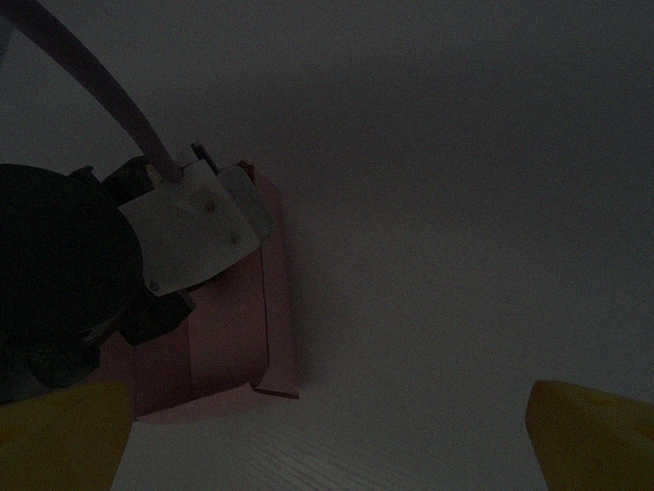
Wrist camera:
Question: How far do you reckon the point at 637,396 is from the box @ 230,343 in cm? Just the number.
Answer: 23.4

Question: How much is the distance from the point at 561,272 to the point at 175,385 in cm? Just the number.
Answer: 25.5

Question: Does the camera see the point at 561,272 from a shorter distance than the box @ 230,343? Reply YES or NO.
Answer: YES

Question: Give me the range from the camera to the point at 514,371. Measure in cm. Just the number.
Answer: 19.8

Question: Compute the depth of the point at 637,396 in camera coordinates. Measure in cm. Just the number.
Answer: 17.4

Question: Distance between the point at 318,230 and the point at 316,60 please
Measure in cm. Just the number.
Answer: 13.5

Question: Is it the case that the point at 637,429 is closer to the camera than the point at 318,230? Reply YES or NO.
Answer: YES

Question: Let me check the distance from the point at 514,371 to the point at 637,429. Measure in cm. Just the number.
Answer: 13.7

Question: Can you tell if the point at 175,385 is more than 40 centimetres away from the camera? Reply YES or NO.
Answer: NO

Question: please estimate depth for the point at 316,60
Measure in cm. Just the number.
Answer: 30.4

